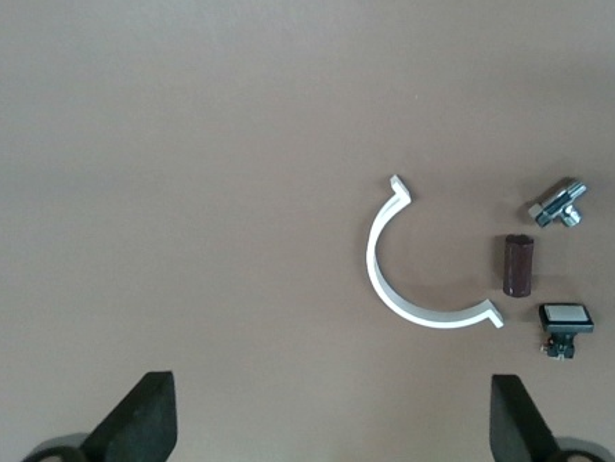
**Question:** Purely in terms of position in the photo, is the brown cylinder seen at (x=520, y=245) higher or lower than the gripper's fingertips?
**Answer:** Higher.

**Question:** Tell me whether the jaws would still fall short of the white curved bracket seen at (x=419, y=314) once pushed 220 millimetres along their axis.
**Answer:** Yes.

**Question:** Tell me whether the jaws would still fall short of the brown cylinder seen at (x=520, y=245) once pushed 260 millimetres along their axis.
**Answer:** Yes.

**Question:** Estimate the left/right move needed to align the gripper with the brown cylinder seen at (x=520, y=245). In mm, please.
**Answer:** 165 millimetres right.

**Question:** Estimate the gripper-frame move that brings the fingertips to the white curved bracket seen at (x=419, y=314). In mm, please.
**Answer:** 68 millimetres right, then 98 millimetres down, then 418 millimetres forward.

